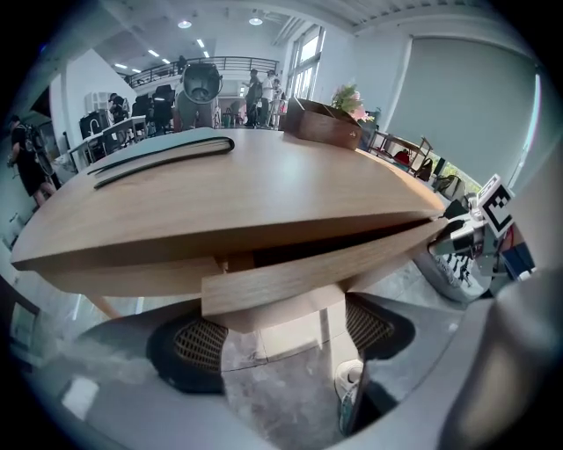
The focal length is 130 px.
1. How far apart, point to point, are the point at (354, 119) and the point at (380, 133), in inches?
63.6 in
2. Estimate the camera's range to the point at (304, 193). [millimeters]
71 mm
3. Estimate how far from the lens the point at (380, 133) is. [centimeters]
124.5 cm
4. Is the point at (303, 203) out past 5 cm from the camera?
Yep
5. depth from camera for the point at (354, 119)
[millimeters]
313 mm
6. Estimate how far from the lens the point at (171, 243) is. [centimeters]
4.0 cm
